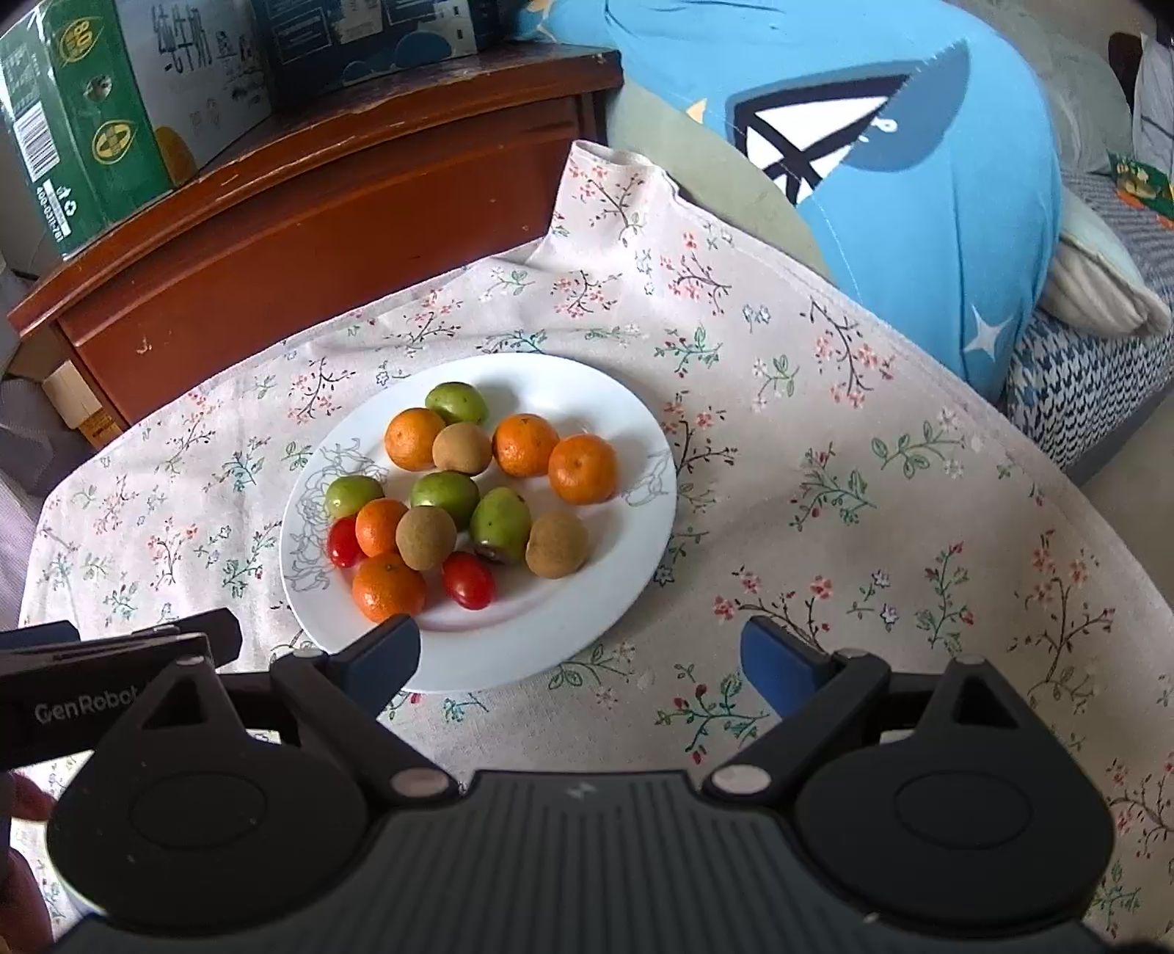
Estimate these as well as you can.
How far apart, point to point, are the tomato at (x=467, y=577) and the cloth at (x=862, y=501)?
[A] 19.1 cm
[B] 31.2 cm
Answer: A
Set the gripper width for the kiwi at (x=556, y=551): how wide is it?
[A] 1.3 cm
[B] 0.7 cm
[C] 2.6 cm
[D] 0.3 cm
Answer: C
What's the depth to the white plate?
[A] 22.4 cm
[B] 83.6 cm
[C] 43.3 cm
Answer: A
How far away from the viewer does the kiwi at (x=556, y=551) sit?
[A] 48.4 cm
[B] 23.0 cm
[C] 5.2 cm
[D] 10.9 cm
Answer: B
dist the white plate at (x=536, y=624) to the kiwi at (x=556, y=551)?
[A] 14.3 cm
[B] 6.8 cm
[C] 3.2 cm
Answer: C
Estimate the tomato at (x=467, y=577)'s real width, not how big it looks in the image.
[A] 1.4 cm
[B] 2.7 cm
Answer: B
